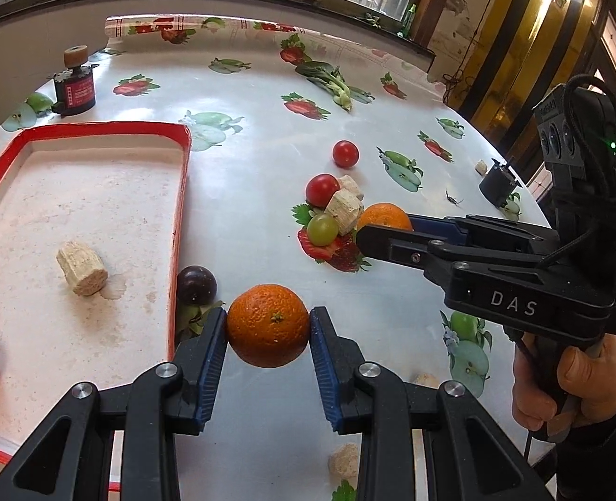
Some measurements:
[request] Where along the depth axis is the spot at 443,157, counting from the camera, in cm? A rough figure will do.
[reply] 48 cm.
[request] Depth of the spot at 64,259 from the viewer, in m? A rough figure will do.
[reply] 0.14 m.
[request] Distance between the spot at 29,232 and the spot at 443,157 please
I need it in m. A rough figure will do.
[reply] 0.60 m.
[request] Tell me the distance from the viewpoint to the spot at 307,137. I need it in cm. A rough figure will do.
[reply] 35 cm.
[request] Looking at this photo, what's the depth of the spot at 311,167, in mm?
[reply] 314 mm.
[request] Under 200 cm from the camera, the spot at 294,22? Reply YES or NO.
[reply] YES.
